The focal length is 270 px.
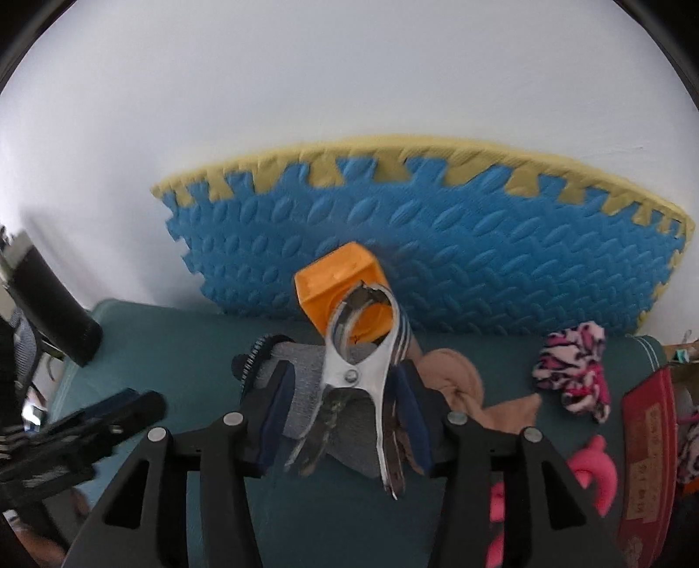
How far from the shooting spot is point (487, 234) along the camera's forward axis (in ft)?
0.56

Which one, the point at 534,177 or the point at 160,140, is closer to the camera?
the point at 534,177

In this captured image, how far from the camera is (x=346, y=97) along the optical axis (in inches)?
5.63

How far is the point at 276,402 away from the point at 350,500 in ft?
0.31

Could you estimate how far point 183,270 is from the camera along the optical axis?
0.28 meters

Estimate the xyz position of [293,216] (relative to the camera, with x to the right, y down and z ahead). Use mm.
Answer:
(-39, -61, 197)

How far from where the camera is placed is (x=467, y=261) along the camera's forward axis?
0.19 metres

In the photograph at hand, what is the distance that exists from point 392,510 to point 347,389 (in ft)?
0.28

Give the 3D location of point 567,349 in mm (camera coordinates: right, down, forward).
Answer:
(144, 35, 126)

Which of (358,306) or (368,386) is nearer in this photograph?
(368,386)

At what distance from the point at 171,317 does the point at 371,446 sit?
0.789 ft

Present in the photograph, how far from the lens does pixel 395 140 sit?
0.492 feet

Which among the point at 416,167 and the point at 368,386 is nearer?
the point at 368,386

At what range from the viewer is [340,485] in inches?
5.12

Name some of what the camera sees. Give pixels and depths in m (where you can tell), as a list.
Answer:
- blue foam mat (480, 244): 0.179 m
- grey sock (302, 385)
- red box (646, 441)

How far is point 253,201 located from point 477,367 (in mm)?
209

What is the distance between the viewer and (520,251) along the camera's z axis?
0.17 metres

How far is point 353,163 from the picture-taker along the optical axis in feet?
0.53
